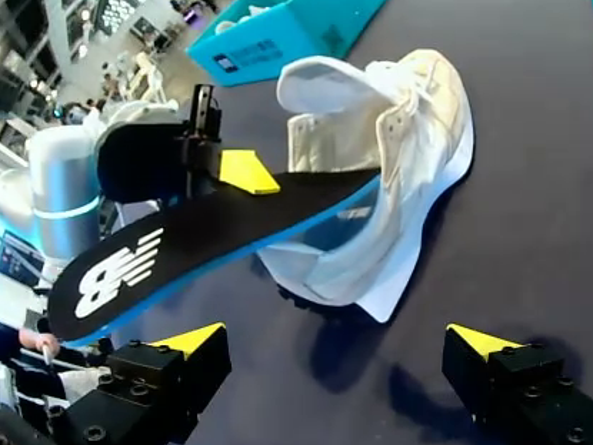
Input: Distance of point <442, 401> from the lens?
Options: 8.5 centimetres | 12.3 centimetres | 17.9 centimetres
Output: 17.9 centimetres
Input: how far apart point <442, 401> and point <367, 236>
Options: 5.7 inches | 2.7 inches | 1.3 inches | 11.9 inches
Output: 5.7 inches
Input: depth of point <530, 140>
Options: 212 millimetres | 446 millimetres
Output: 212 millimetres
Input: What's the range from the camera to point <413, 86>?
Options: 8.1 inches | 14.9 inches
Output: 8.1 inches
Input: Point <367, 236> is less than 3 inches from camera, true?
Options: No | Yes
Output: No
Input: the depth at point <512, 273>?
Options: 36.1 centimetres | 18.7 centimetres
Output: 18.7 centimetres
